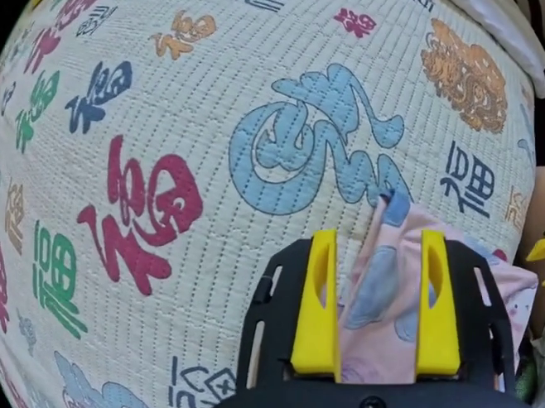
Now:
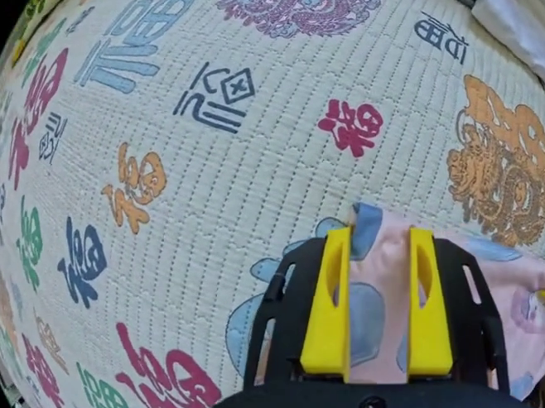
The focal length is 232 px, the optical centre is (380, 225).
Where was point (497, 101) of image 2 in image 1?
[456, 37]
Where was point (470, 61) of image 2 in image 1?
[436, 12]
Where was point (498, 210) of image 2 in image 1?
[463, 97]
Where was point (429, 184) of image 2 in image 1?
[408, 63]
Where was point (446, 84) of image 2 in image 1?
[418, 18]
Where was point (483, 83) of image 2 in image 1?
[445, 25]
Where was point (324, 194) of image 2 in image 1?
[335, 50]
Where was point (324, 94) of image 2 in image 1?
[337, 5]
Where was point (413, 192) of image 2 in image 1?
[397, 64]
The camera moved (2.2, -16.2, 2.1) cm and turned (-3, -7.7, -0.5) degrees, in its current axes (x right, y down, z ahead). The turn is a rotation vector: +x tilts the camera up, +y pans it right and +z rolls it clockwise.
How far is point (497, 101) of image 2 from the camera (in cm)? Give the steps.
Match in image 1: (456, 37)
Lens distortion: too large to triangulate
Depth by eye ≈ 22.0 cm
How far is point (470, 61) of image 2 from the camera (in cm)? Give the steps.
Match in image 1: (436, 12)
Lens distortion: too large to triangulate
Depth by eye ≈ 21.1 cm
